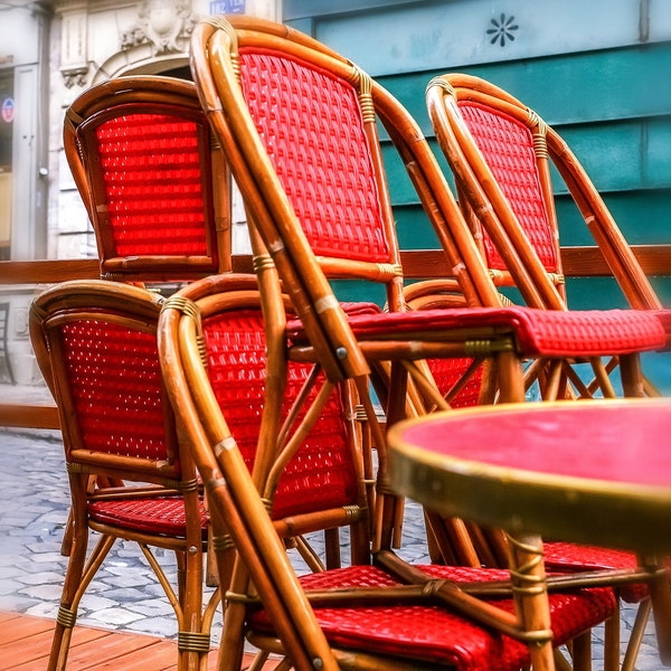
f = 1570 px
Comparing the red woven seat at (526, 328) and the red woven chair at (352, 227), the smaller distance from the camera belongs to the red woven seat.
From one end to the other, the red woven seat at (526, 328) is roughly 0.45 meters.
